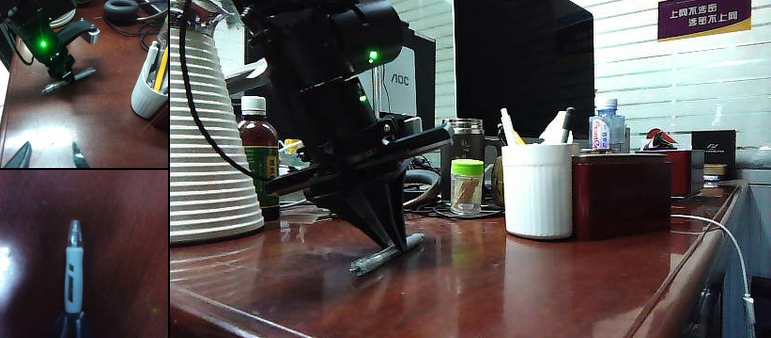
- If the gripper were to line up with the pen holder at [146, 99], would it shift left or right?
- right
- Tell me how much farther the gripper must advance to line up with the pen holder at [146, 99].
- ~0.165 m
